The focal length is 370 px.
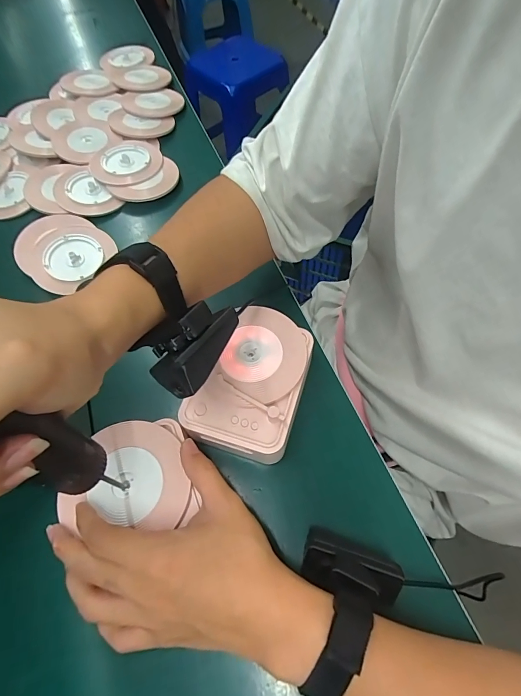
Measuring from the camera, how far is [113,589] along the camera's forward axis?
23.9 centimetres

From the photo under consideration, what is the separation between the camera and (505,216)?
188 mm

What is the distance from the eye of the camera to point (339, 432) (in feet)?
1.227

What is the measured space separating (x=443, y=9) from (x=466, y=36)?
0.63 inches

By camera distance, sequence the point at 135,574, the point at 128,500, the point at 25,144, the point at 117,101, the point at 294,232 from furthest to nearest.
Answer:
the point at 117,101 > the point at 25,144 > the point at 294,232 > the point at 128,500 > the point at 135,574

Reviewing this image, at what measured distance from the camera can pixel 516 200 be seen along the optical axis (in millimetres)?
180

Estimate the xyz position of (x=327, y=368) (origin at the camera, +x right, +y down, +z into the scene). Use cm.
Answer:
(6.9, 2.1, 37.8)

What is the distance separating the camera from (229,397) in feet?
1.064

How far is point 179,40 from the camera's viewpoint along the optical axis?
1679 mm

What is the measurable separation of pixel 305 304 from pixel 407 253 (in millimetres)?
319

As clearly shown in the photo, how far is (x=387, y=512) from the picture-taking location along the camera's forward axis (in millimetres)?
339

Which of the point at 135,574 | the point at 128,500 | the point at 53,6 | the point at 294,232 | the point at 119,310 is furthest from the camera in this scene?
the point at 53,6

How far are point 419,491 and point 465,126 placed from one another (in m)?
0.384

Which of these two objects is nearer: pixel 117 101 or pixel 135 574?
pixel 135 574

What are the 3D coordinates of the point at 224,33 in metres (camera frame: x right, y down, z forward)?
(-0.182, -1.613, 1.889)

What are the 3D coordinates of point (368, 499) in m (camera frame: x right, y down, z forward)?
(0.102, 0.143, 0.347)

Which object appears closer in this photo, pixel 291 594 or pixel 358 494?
pixel 291 594

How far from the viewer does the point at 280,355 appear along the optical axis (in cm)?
34.2

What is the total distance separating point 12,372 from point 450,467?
317 mm

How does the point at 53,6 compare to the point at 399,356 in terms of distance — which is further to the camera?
the point at 53,6

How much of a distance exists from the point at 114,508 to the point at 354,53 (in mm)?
347

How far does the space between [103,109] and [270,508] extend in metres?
0.641

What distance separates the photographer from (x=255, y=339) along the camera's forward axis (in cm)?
35.2
